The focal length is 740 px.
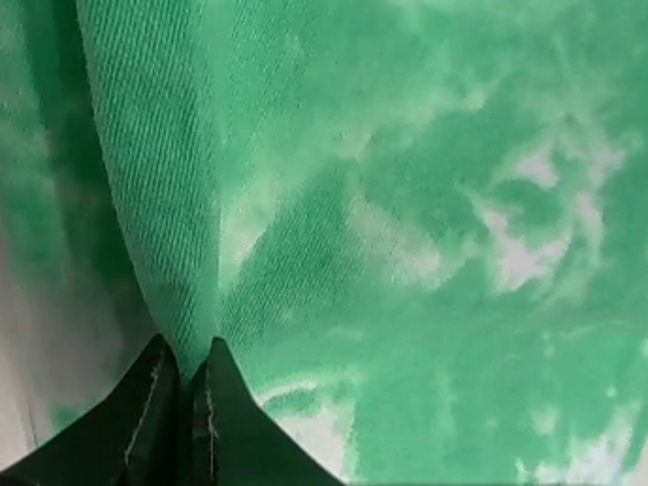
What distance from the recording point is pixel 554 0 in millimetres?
156

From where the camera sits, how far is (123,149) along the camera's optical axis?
0.399 feet

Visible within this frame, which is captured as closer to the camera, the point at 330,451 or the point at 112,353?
the point at 112,353

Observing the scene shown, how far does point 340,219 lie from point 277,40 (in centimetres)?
3.9

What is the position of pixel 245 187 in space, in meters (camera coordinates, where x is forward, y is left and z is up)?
(0.139, 0.015, 0.010)

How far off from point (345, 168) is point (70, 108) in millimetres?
55

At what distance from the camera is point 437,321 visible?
179mm

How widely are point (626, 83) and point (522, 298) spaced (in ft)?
0.175

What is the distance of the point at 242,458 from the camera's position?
8.4 centimetres

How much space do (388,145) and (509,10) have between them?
0.035m

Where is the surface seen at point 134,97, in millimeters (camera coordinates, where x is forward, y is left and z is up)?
(119, 31, 24)

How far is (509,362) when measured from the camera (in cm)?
20.4

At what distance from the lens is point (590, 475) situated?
9.42 inches

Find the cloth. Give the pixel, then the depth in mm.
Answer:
(445,91), 153 mm

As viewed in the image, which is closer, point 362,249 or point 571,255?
point 362,249

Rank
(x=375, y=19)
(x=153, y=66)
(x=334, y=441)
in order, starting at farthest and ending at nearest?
1. (x=334, y=441)
2. (x=375, y=19)
3. (x=153, y=66)

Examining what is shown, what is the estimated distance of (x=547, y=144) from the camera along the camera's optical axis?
171mm

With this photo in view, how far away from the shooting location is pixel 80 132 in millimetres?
125
